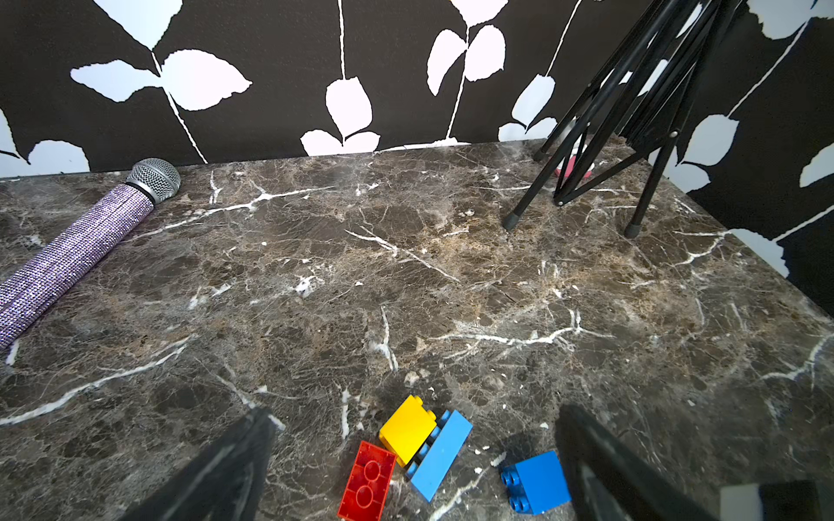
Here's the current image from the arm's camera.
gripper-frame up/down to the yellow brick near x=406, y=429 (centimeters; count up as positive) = -15
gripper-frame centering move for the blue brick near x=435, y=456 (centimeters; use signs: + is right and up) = (2, -16)
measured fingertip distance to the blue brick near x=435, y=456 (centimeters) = 18
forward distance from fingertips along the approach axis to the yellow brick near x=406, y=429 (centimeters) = 9
